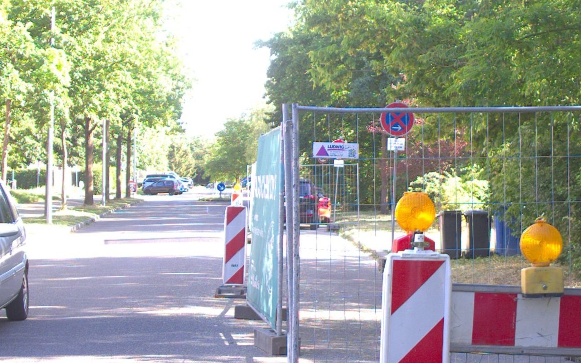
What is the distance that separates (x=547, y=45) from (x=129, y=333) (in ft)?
17.2

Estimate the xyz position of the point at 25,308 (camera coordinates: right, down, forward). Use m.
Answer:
(-2.92, 1.39, 17.08)

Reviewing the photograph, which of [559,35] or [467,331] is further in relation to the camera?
[559,35]

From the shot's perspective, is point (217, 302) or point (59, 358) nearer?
point (59, 358)

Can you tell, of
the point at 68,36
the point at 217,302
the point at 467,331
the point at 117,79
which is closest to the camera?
the point at 467,331

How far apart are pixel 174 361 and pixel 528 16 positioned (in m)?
7.27

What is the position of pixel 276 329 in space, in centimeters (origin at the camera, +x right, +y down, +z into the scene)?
(-15, 150, 1586)

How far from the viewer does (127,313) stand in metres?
17.7

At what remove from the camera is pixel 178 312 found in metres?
17.7

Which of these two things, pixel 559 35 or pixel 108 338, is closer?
pixel 108 338

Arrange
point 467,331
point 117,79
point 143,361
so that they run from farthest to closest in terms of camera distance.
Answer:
point 117,79 > point 143,361 > point 467,331

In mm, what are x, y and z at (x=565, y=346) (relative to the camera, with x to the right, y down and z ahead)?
(1248, 747, 7066)

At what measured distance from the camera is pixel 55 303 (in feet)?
62.5

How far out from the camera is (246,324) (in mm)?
16347

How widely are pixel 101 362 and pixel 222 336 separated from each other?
230 centimetres

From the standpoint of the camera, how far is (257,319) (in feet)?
55.3

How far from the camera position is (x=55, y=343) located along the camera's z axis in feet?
47.9

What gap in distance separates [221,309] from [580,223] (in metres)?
5.14

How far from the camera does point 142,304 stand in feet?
62.3

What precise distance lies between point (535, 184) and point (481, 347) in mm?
18424

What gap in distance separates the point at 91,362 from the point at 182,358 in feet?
2.66

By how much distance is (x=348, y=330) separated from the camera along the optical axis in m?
16.1

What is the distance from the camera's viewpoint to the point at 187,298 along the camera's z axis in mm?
19675
